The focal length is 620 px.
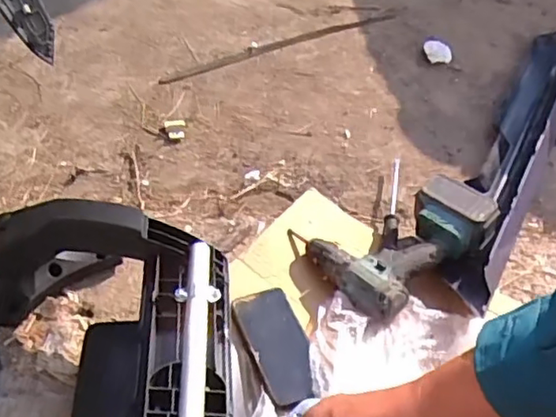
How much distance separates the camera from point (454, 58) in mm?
1247

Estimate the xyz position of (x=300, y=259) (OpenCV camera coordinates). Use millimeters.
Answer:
(32, 73, 900)

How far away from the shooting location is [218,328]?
0.687m

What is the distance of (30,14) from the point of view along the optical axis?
2.942 ft

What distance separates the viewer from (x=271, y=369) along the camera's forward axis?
2.484 ft

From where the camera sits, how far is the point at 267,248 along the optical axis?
0.901 metres

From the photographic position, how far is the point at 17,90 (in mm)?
1153

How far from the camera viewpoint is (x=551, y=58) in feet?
4.114

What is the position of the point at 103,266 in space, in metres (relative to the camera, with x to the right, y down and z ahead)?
(-0.247, 0.082, 0.882)

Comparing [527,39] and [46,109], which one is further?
[527,39]

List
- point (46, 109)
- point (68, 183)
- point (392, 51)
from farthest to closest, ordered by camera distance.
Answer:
point (392, 51) > point (46, 109) > point (68, 183)

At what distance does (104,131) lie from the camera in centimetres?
110.0

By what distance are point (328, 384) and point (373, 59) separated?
0.720 meters

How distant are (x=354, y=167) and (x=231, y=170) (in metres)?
0.211

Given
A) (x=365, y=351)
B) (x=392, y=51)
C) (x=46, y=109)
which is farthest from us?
(x=392, y=51)

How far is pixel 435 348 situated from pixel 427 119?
50.8cm

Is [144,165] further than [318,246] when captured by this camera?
Yes

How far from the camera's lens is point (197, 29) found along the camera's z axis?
131.6 cm

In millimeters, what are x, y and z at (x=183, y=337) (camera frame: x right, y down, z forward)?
(-100, 137, 665)

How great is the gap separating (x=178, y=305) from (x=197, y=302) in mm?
23

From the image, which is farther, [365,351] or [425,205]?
[425,205]

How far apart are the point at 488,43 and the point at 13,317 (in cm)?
103.1

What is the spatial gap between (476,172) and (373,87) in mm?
280
